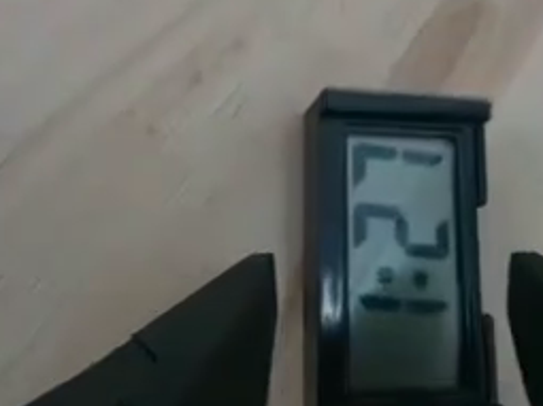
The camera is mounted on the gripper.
What distance is pixel (88, 188) from the camera at? (Unit: inches) Round it. Answer in JSON.
=> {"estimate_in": 5}
Give me the range from the camera to the desk at pixel (30, 22). (Unit: inches) Round it. Answer in JSON.
=> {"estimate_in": 5}
What's the camera depth reading for the small black-framed clock at pixel (405, 262)? (Unit: inches) Round it. Answer in JSON.
=> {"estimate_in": 5}
What's the camera's distance to pixel (26, 194)? (Unit: inches) Round it. Answer in JSON.
=> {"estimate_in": 5}
I want to know how far pixel (363, 75) is from the camera. (Unit: inches) Round it. Answer in JSON.
=> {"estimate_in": 6}
